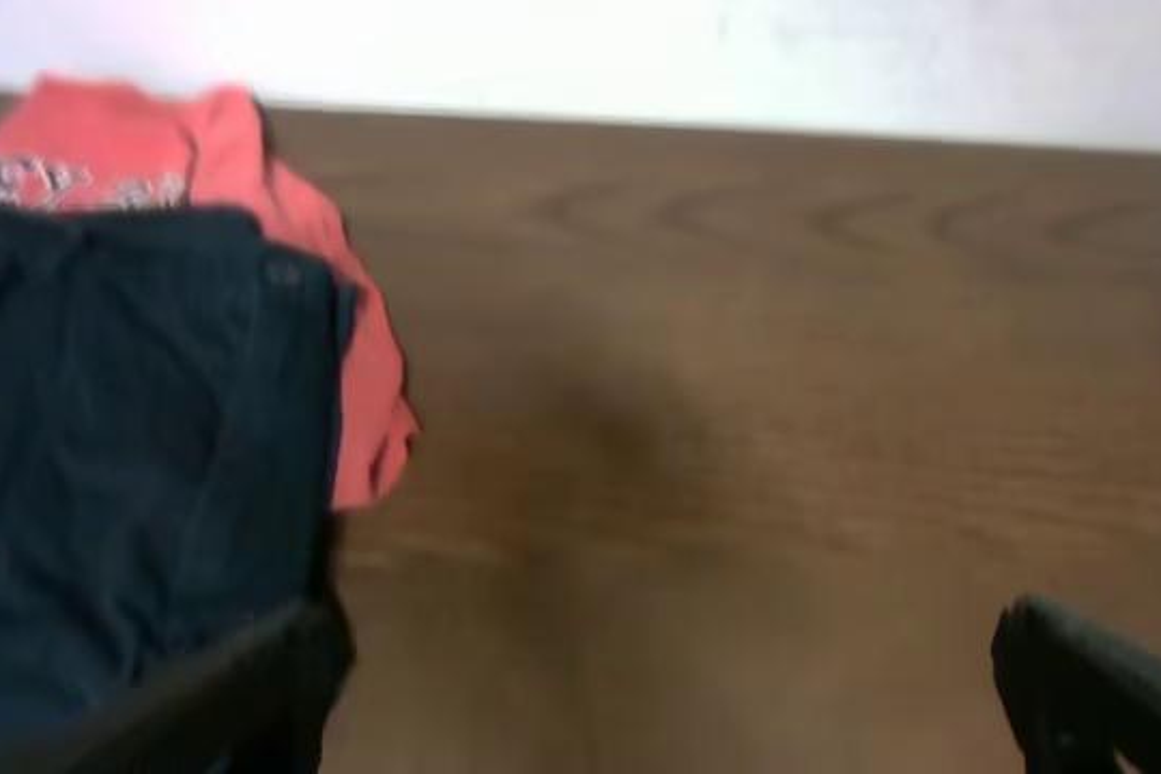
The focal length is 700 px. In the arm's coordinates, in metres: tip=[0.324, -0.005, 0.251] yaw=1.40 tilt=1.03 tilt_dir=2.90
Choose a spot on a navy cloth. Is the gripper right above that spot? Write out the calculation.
Navy cloth: at (166, 323)
Going straight down, the gripper lands at: (593, 769)
Error right in the image ≈ -0.223 m
Error up in the image ≈ 0.183 m
Image right, in the arm's axes = (cos(yaw), sin(yaw)) = (cos(1.40), sin(1.40)) = (0.170, 0.985)
Image up, in the arm's axes = (-sin(yaw), cos(yaw)) = (-0.985, 0.170)
Move = error right × image right + error up × image up = -0.223 × (0.170, 0.985) + 0.183 × (-0.985, 0.170) = (-0.218, -0.189) m
Goal = tip + move = (0.324, -0.005) + (-0.218, -0.189) = (0.106, -0.194) m
Distance to move = √((-0.218)² + (-0.189)²) = 0.289 m
Lined up (within 0.02 m)? 0.289 ≥ 0.02, so no
